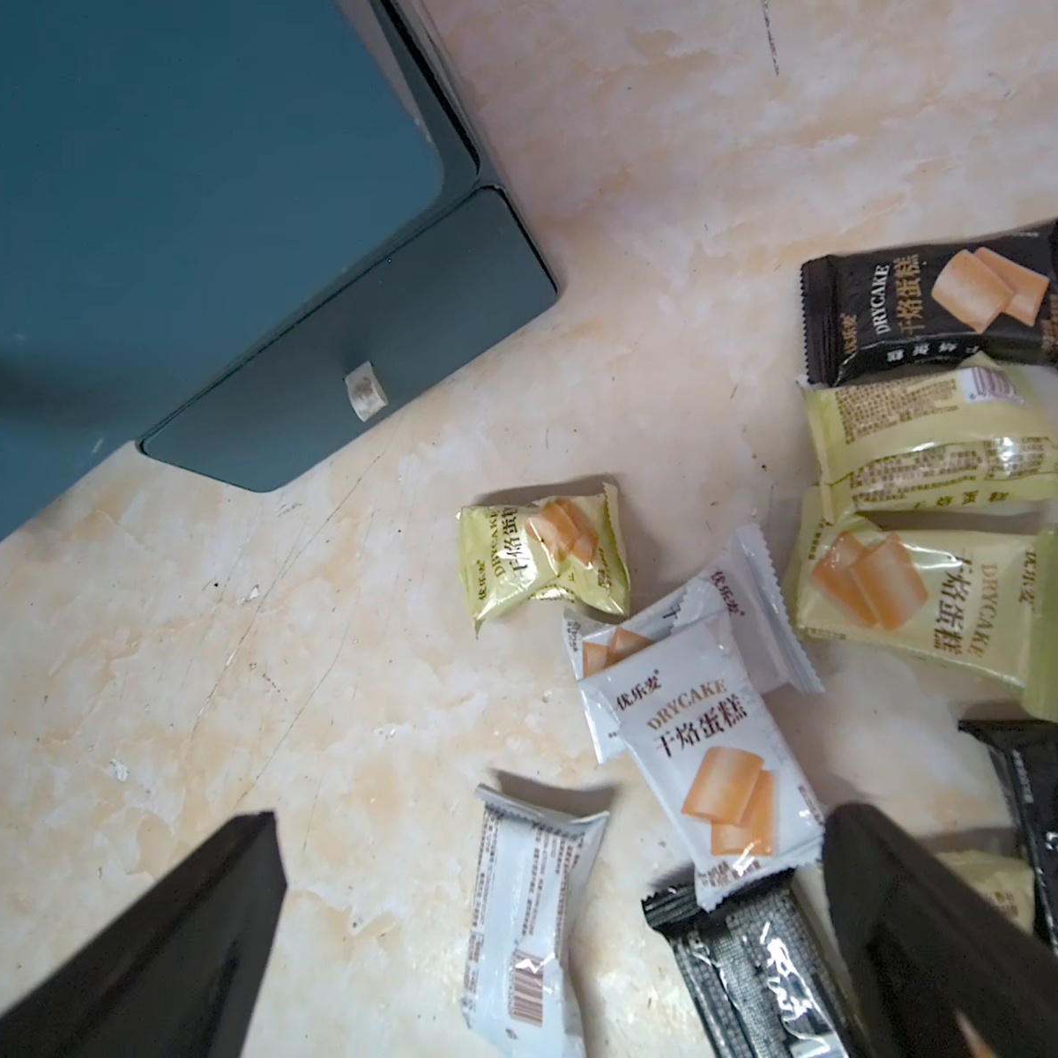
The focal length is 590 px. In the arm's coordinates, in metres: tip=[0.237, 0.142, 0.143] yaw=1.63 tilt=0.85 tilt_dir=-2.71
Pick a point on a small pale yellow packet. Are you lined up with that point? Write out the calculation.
Small pale yellow packet: pixel (542, 548)
Spot straight below the gripper: (676, 794)
Error right in the image ≈ -0.045 m
Error up in the image ≈ 0.081 m
Image right, in the arm's axes = (cos(yaw), sin(yaw)) = (cos(1.63), sin(1.63)) = (-0.059, 0.998)
Image up, in the arm's axes = (-sin(yaw), cos(yaw)) = (-0.998, -0.059)
Move = error right * image right + error up * image up = -0.045 * (-0.059, 0.998) + 0.081 * (-0.998, -0.059) = (-0.078, -0.050) m
Goal = tip + move = (0.237, 0.142) + (-0.078, -0.050) = (0.159, 0.092) m
Length of the move = sqrt((-0.078)^2 + (-0.050)^2) = 0.093 m
Lined up (within 0.02 m)? 0.093 >= 0.02, so no
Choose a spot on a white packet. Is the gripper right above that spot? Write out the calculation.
White packet: pixel (536, 846)
Spot straight below the gripper: (676, 794)
Error right in the image ≈ -0.054 m
Error up in the image ≈ -0.020 m
Image right, in the arm's axes = (cos(yaw), sin(yaw)) = (cos(1.63), sin(1.63)) = (-0.059, 0.998)
Image up, in the arm's axes = (-sin(yaw), cos(yaw)) = (-0.998, -0.059)
Move = error right * image right + error up * image up = -0.054 * (-0.059, 0.998) + (-0.020) * (-0.998, -0.059) = (0.023, -0.053) m
Goal = tip + move = (0.237, 0.142) + (0.023, -0.053) = (0.260, 0.089) m
Length of the move = sqrt(0.023^2 + (-0.053)^2) = 0.058 m
Lined up (within 0.02 m)? 0.058 >= 0.02, so no
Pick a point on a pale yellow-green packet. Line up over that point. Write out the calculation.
Pale yellow-green packet: pixel (924, 443)
Spot straight below the gripper: (676, 794)
Error right in the image ≈ 0.085 m
Error up in the image ≈ 0.099 m
Image right, in the arm's axes = (cos(yaw), sin(yaw)) = (cos(1.63), sin(1.63)) = (-0.059, 0.998)
Image up, in the arm's axes = (-sin(yaw), cos(yaw)) = (-0.998, -0.059)
Move = error right * image right + error up * image up = 0.085 * (-0.059, 0.998) + 0.099 * (-0.998, -0.059) = (-0.104, 0.079) m
Goal = tip + move = (0.237, 0.142) + (-0.104, 0.079) = (0.133, 0.221) m
Length of the move = sqrt((-0.104)^2 + 0.079^2) = 0.131 m
Lined up before the move (within 0.02 m)? 0.131 >= 0.02, so no
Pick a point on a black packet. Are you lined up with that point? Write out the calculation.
Black packet: pixel (877, 324)
Spot straight below the gripper: (676, 794)
Error right in the image ≈ 0.080 m
Error up in the image ≈ 0.148 m
Image right, in the arm's axes = (cos(yaw), sin(yaw)) = (cos(1.63), sin(1.63)) = (-0.059, 0.998)
Image up, in the arm's axes = (-sin(yaw), cos(yaw)) = (-0.998, -0.059)
Move = error right * image right + error up * image up = 0.080 * (-0.059, 0.998) + 0.148 * (-0.998, -0.059) = (-0.152, 0.071) m
Goal = tip + move = (0.237, 0.142) + (-0.152, 0.071) = (0.085, 0.213) m
Length of the move = sqrt((-0.152)^2 + 0.071^2) = 0.168 m
Lined up (within 0.02 m)? 0.168 >= 0.02, so no
